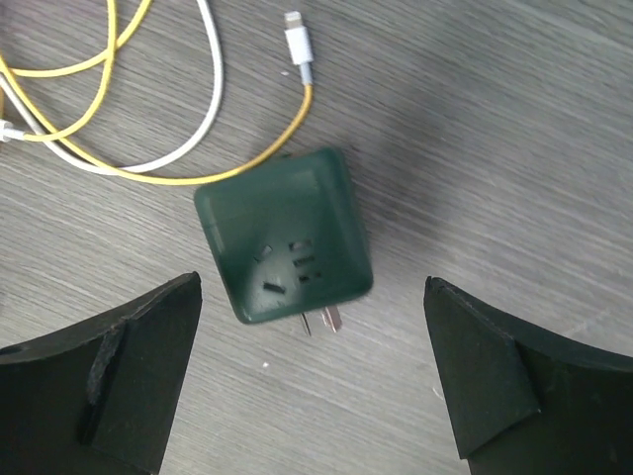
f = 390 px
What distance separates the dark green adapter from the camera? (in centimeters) The camera is 13.8 centimeters from the dark green adapter.
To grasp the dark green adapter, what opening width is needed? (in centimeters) It's about 5.6 centimeters across.
